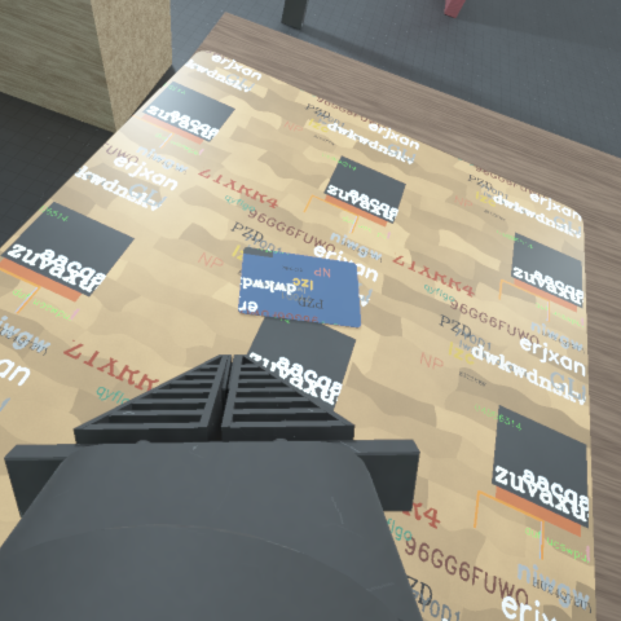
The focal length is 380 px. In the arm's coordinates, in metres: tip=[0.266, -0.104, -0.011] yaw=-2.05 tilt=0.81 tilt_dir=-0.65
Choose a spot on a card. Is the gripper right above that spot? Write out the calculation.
Card: at (299, 287)
Spot straight below the gripper: (221, 406)
Offset right in the image ≈ 0.052 m
Offset up in the image ≈ 0.084 m
Image right, in the arm's axes = (cos(yaw), sin(yaw)) = (cos(-2.05), sin(-2.05)) = (-0.461, -0.887)
Image up, in the arm's axes = (-sin(yaw), cos(yaw)) = (0.887, -0.461)
Move = offset right × image right + offset up × image up = 0.052 × (-0.461, -0.887) + 0.084 × (0.887, -0.461) = (0.051, -0.085) m
Goal = tip + move = (0.266, -0.104) + (0.051, -0.085) = (0.317, -0.189) m
Length of the move = √(0.051² + (-0.085)²) = 0.099 m
Lined up (within 0.02 m)? 0.099 ≥ 0.02, so no
